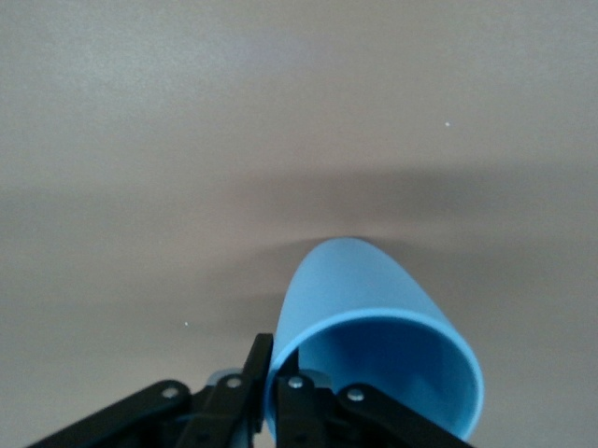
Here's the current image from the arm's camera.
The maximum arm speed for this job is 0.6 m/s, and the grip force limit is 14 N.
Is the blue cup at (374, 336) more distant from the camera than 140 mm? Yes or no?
yes
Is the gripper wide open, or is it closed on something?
The gripper is closed on the wall of the blue cup.
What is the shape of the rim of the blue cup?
The rim of the blue cup is round.
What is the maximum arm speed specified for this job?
The maximum arm speed specified for this job is 0.6 m/s.
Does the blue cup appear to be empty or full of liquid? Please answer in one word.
Empty
